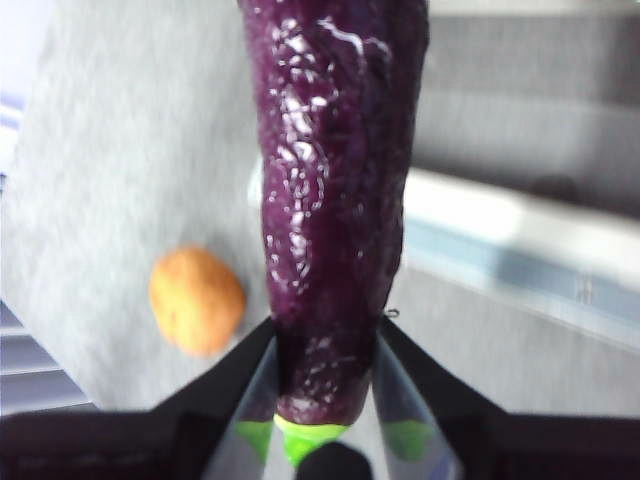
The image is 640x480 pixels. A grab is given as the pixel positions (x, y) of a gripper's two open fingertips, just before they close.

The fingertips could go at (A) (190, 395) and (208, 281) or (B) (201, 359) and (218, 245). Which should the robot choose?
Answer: B

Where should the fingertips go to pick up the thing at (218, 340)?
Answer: [[197, 359], [203, 242]]

